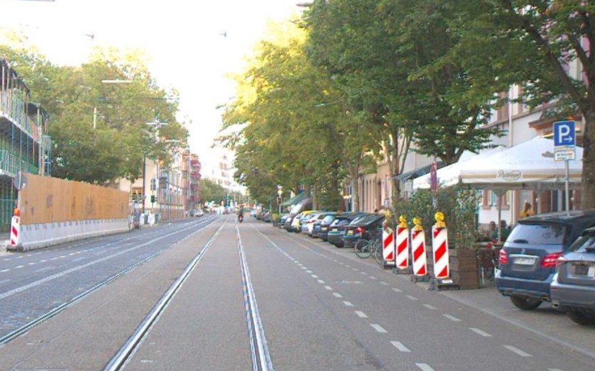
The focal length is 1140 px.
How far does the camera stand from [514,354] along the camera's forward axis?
1300cm

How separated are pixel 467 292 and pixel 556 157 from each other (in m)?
3.25

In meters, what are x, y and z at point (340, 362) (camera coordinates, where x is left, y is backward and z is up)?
(-0.45, -11.79, -1.75)

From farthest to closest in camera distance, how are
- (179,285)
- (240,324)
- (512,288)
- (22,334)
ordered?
(179,285), (512,288), (240,324), (22,334)

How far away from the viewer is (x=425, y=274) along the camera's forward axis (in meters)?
26.4

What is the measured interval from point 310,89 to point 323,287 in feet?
113

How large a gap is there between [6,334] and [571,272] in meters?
7.49

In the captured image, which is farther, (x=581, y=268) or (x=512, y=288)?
(x=512, y=288)

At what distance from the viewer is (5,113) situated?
189 feet

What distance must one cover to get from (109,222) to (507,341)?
63990 mm

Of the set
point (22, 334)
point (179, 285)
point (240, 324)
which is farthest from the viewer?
point (179, 285)

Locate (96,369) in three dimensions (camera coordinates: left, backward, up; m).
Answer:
(1.93, -10.87, -1.69)

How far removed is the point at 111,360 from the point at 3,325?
13.7 feet

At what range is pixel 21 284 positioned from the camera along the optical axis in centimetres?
2364

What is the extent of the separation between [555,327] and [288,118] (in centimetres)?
4220

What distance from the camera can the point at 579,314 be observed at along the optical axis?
16.1m

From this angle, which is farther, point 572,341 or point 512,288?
point 512,288

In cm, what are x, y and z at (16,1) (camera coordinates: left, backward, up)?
(849, -3417, 531)

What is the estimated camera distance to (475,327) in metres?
16.0

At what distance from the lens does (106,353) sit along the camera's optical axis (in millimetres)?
12177

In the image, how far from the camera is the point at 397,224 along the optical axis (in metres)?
31.6

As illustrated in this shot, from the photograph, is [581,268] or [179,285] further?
[179,285]

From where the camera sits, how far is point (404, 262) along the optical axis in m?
29.5
